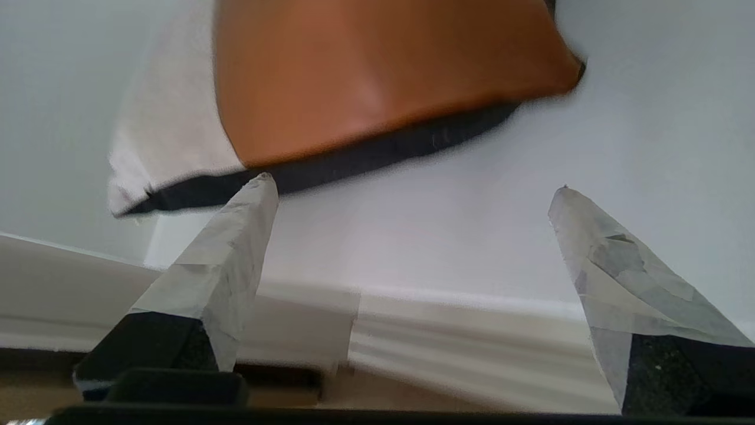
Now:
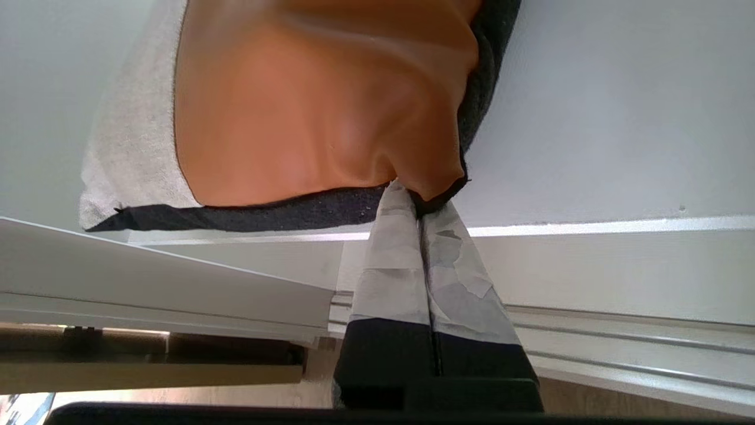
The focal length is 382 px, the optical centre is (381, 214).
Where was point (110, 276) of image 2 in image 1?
[123, 299]
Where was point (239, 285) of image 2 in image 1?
[258, 309]
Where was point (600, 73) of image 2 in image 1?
out of view
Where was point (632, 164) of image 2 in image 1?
out of view
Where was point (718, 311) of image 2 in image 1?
out of view
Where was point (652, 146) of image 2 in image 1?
out of view
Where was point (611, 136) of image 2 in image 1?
out of view
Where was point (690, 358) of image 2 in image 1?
out of view
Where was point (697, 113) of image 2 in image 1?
out of view
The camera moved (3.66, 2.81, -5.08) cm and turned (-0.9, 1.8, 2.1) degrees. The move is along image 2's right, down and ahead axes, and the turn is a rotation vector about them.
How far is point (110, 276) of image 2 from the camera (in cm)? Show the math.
In image 1: (123, 299)
Lens distortion: small
Without the rotation = (123, 299) rotated by (0.9, -1.8, -2.1) degrees = (109, 304)
Parallax in y = 304 − 276 = 28 px
Pixels from centre = 304 − 214 = 90 px
Depth = (focal length × move down − pixels from centre × move ahead) ÷ parallax = (382 × 2.81 − 90 × (-5.08)) ÷ 28 = (1073.42 − (-457.2)) ÷ 28 = 1530.62 ÷ 28 = 54.7 cm
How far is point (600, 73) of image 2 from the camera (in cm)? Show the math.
In image 1: out of view, so can't triangulate
Depth by eye ≈ 19.1 cm
